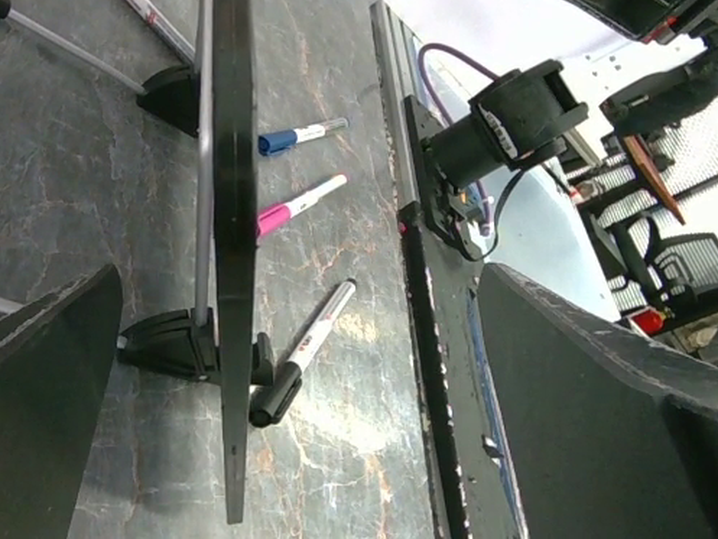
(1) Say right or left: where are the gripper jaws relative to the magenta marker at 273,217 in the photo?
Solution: right
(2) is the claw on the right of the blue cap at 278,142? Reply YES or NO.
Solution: YES
